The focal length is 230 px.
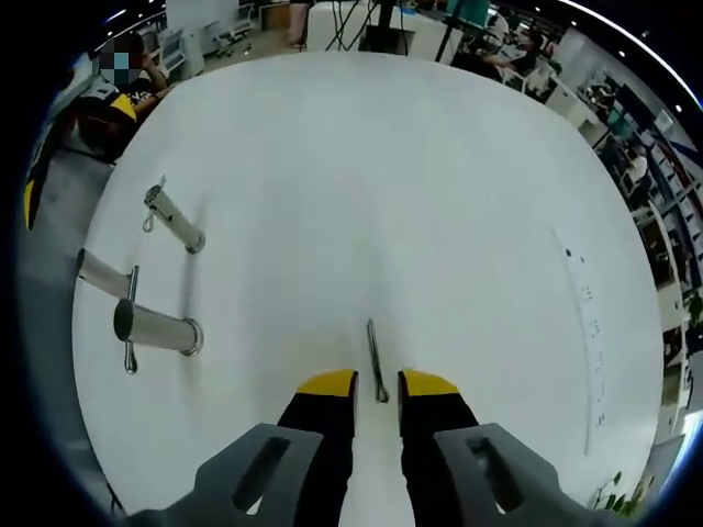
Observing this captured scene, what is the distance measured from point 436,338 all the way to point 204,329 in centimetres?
15.4

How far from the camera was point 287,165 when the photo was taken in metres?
0.179

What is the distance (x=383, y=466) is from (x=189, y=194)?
0.260 metres

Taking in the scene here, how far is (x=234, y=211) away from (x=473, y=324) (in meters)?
0.197

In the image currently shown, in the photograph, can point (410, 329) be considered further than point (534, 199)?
No

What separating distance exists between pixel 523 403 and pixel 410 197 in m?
0.194

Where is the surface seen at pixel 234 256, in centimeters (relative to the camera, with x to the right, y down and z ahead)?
(-9.2, -0.9, 14.4)

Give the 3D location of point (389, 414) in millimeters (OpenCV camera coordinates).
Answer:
(14, 88, 122)

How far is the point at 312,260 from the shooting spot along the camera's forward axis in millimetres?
151

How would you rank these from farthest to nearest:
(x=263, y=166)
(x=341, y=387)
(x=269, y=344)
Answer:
(x=263, y=166), (x=269, y=344), (x=341, y=387)

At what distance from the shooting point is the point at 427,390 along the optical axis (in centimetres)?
8.8

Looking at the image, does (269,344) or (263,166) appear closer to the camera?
(269,344)

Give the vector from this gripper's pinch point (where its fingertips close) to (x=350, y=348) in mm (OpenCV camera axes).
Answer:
(-13, -14, 9)

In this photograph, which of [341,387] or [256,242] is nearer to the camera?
[341,387]

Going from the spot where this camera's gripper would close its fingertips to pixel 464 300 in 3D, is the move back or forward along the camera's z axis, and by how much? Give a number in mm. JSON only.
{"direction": "forward", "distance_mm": 30}

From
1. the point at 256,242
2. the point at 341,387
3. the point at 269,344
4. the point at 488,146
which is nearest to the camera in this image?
the point at 341,387

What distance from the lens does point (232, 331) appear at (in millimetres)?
126

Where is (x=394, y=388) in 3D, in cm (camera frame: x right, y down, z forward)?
(1.7, 7.2, 12.8)

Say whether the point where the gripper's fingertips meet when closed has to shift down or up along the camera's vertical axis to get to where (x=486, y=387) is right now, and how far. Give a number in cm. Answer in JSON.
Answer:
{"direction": "down", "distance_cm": 2.1}

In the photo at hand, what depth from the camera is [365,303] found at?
5.72 inches

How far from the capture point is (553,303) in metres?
0.167

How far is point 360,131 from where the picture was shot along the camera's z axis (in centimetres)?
20.7

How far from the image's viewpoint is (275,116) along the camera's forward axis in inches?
8.06

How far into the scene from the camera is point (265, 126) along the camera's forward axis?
197mm

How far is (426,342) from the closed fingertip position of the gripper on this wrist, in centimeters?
4.1

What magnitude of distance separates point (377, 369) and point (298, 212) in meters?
0.121

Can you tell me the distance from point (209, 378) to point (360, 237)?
5.61 inches
